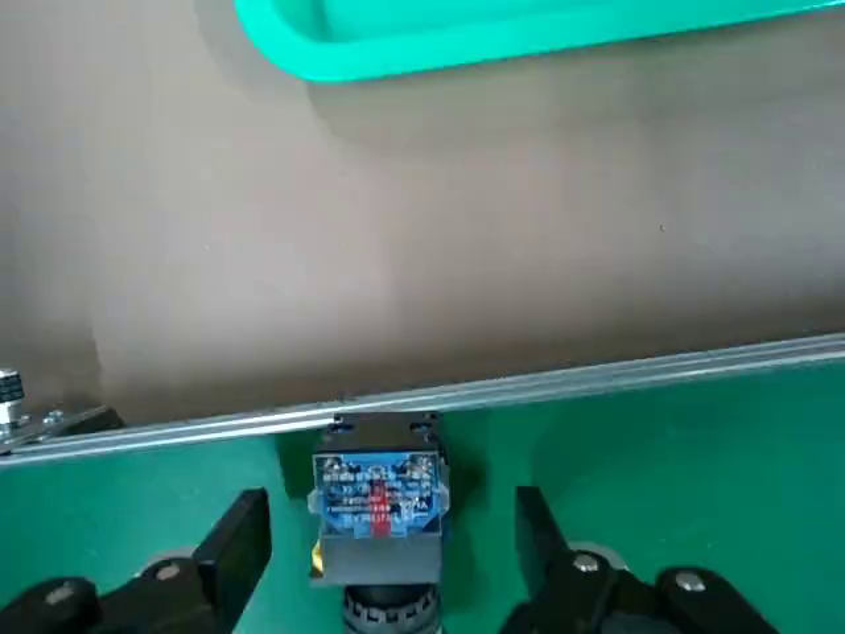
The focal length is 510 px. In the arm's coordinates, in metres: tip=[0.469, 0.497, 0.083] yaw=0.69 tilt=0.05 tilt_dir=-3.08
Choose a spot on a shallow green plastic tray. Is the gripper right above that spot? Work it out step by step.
Shallow green plastic tray: pixel (429, 42)
Where the gripper would land: (396, 498)
Offset right in the image ≈ 0.009 m
Offset up in the image ≈ 0.152 m
Image right, in the arm's axes = (cos(yaw), sin(yaw)) = (cos(0.69), sin(0.69)) = (0.771, 0.637)
Image up, in the arm's axes = (-sin(yaw), cos(yaw)) = (-0.637, 0.771)
Move = offset right × image right + offset up × image up = 0.009 × (0.771, 0.637) + 0.152 × (-0.637, 0.771) = (-0.090, 0.123) m
New position = tip + move = (0.469, 0.497) + (-0.090, 0.123) = (0.379, 0.620) m
Length of the move = √((-0.090)² + 0.123²) = 0.152 m
Lined up (within 0.02 m)? 0.152 ≥ 0.02, so no
